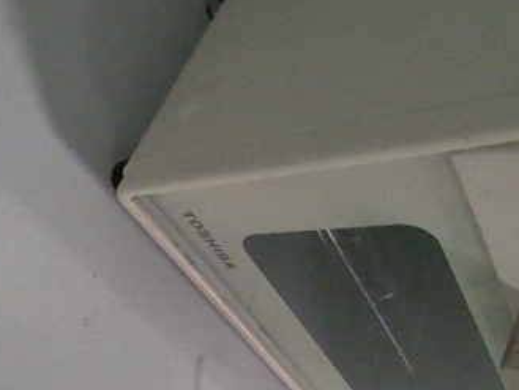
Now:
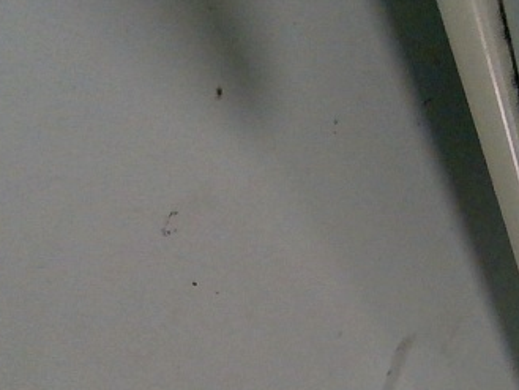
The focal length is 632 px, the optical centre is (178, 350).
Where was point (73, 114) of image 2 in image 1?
[52, 290]
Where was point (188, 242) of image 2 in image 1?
[94, 325]
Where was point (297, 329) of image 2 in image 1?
[145, 355]
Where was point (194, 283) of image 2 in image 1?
[99, 340]
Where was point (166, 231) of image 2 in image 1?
[86, 322]
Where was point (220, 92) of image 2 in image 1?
[95, 274]
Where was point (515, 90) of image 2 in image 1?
[189, 258]
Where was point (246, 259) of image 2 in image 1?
[117, 329]
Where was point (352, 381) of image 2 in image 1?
[177, 377]
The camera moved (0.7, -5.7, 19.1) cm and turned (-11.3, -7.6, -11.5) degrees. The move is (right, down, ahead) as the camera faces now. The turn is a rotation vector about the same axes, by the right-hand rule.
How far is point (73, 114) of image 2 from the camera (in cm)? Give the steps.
In image 1: (52, 290)
Lens distortion: small
With the camera's turn undone = (52, 290) rotated by (11.3, 7.6, 11.5) degrees = (161, 146)
Shift in x = 161 - 73 = 88 px
Pixels from centre = 161 - 178 = -17 px
Depth = (focal length * move right - pixels from centre * move ahead) / shift = (632 * 0.7 - (-17) * 19.1) / 88 = (442.4 - (-324.7)) / 88 = 767.1 / 88 = 8.7 cm
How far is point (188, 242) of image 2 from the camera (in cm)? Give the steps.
In image 1: (94, 325)
Lens distortion: small
With the camera's turn undone = (94, 325) rotated by (11.3, 7.6, 11.5) degrees = (196, 191)
Shift in y = 191 - 242 = -51 px
Pixels from centre = 191 - 350 = -159 px
Depth = (focal length * move down - pixels from centre * move ahead) / shift = (632 * (-5.7) - (-159) * 19.1) / (-51) = (-3602.4 - (-3036.9)) / (-51) = -565.5 / (-51) = 11.1 cm
